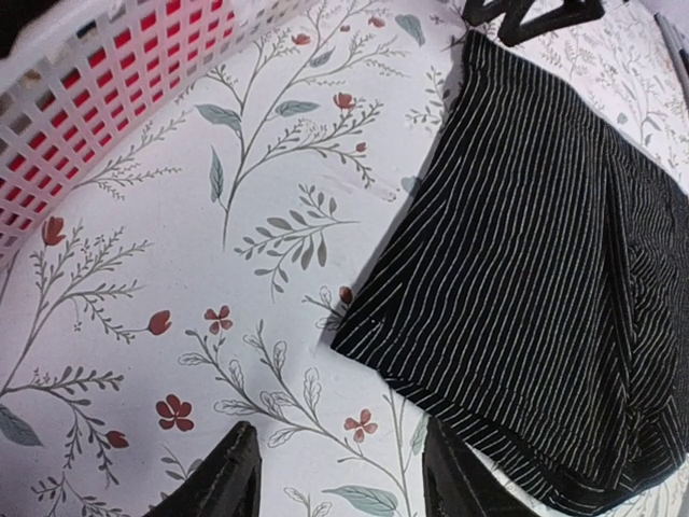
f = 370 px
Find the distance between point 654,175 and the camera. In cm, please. 22.3 cm
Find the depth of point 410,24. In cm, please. 21.5 cm
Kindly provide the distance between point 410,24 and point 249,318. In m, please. 0.214 m
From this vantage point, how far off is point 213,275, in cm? 15.1 cm
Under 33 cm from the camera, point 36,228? yes
